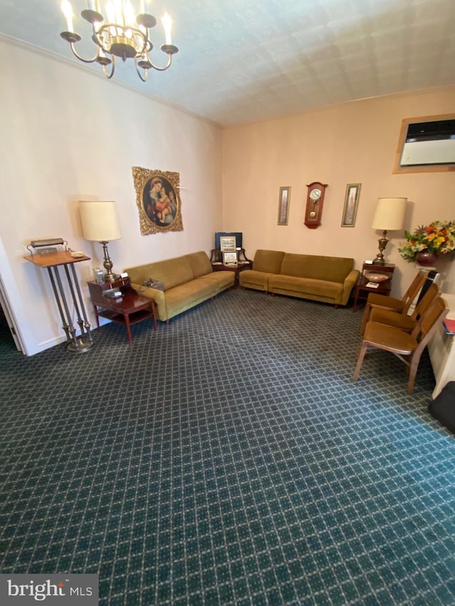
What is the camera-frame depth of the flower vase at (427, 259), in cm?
332.8
